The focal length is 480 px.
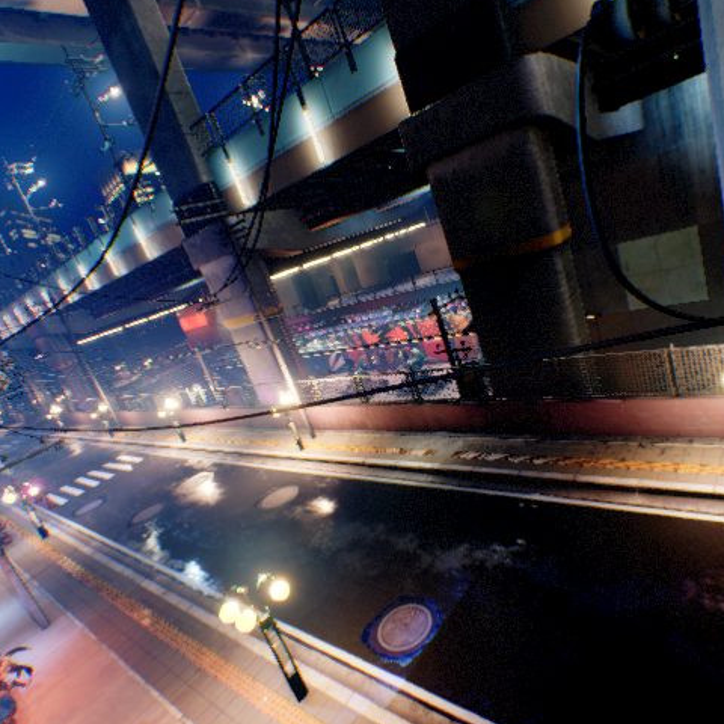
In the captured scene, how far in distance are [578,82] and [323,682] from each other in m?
9.20

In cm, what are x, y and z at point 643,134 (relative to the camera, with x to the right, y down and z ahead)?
(1084, -869, 1801)

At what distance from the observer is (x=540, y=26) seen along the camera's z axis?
1142 centimetres

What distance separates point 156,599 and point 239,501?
4.63 meters

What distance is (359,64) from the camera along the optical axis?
49.0 feet

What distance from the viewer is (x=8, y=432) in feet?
184

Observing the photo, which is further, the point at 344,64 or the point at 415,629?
the point at 344,64

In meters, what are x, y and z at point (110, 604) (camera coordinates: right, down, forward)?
(-6.49, 6.33, 12.93)

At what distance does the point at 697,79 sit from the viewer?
16.4 m

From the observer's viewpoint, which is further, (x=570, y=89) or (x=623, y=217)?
(x=623, y=217)

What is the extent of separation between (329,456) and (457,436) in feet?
15.7

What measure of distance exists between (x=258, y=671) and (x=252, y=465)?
11.2 metres

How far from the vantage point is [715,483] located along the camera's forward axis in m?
8.88

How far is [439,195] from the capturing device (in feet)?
46.2

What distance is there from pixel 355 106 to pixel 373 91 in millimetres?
858

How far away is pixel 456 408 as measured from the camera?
1475 cm

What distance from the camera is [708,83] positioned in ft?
3.55

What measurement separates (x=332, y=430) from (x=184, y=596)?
27.5 feet

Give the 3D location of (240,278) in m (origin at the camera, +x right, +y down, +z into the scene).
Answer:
(-5.36, -3.71, 22.26)

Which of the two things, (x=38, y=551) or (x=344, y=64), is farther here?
(x=38, y=551)

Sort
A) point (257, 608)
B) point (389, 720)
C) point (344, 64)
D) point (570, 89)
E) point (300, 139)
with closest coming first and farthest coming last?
point (389, 720)
point (257, 608)
point (570, 89)
point (344, 64)
point (300, 139)

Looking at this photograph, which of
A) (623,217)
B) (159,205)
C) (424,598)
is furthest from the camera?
(159,205)

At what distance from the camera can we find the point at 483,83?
12.0 m
